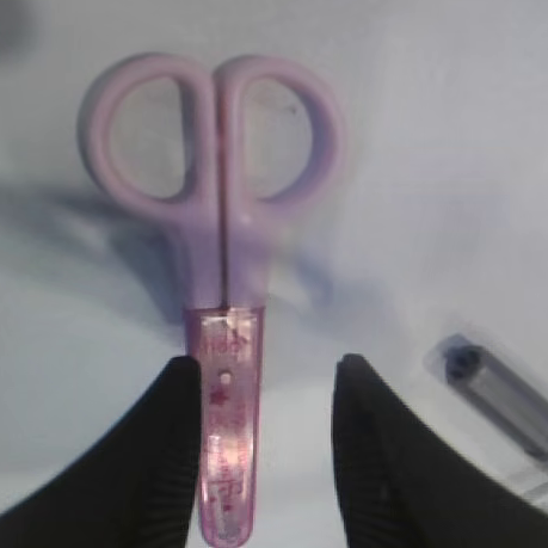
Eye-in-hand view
Lining my fingers up with the pink scissors at (x=221, y=274) takes a sideways move of 1.1 cm to the left.
Viewed through the wrist-mounted camera, the pink scissors at (x=221, y=274) are displaced vertically from the gripper's boresight by 1.8 cm up.
The approach depth from the fingertips to the pink scissors at (x=221, y=274) is about 2.1 cm.
